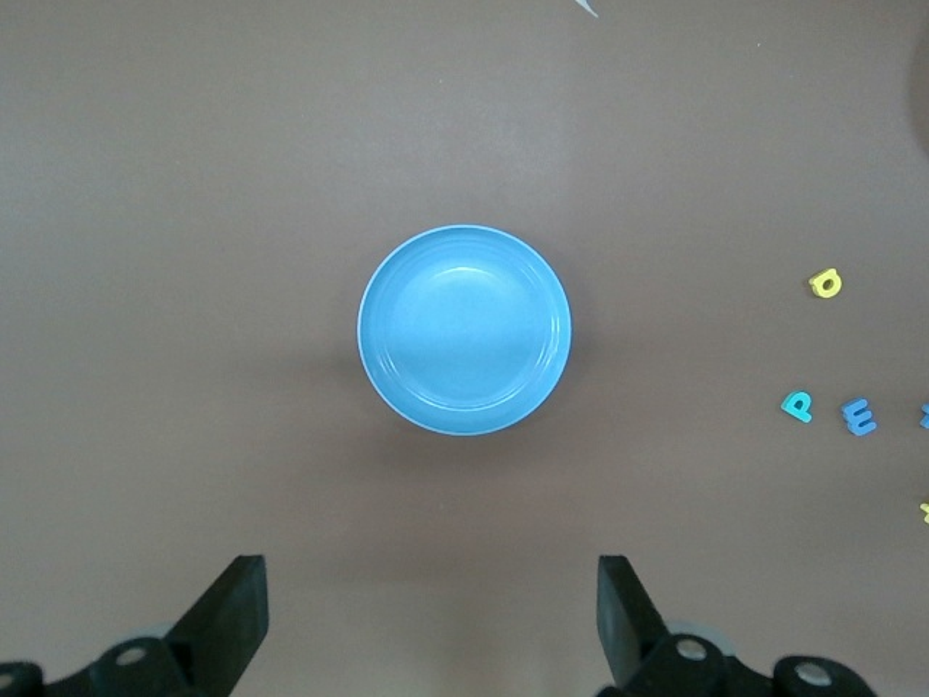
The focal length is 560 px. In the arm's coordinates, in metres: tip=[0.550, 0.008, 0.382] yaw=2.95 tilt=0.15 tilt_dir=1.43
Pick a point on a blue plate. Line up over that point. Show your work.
Blue plate: pixel (462, 315)
Where the gripper would land: (454, 325)
Error right in the image ≈ 0.008 m
Error up in the image ≈ 0.009 m
Image right, in the arm's axes = (cos(yaw), sin(yaw)) = (cos(2.95), sin(2.95)) = (-0.982, 0.190)
Image up, in the arm's axes = (-sin(yaw), cos(yaw)) = (-0.190, -0.982)
Move = error right * image right + error up * image up = 0.008 * (-0.982, 0.190) + 0.009 * (-0.190, -0.982) = (-0.010, -0.007) m
Target = tip + move = (0.550, 0.008) + (-0.010, -0.007) = (0.540, 0.001) m
Distance to move = sqrt((-0.010)^2 + (-0.007)^2) = 0.012 m
Lined up to begin with (within 0.02 m)? 0.012 < 0.02, so yes
